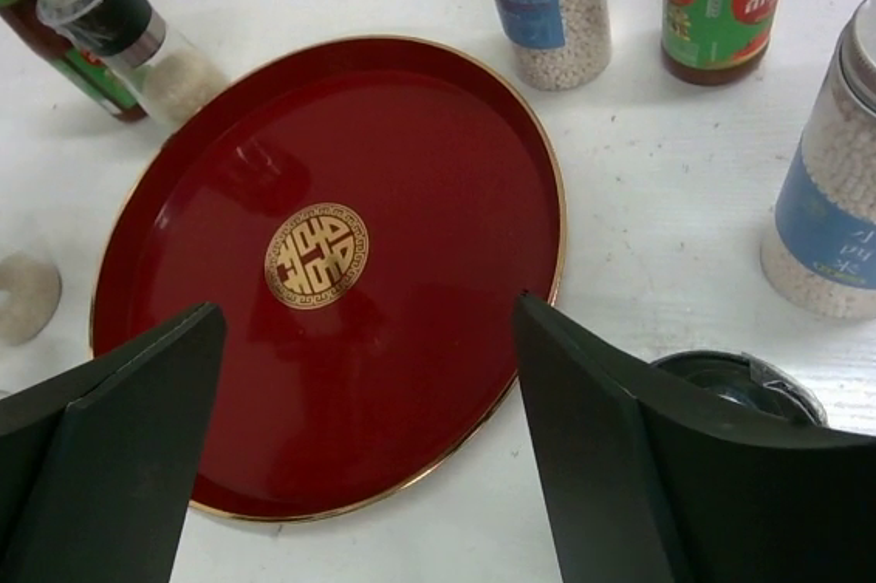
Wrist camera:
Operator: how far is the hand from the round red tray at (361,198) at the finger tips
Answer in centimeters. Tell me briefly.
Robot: The distance from the fingertips to the round red tray at (361,198) is 23.4 centimeters.
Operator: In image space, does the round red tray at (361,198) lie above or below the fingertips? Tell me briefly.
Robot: In the camera image, the round red tray at (361,198) is above the fingertips.
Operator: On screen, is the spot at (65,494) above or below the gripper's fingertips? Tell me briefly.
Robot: In the photo, the spot at (65,494) is below the gripper's fingertips.
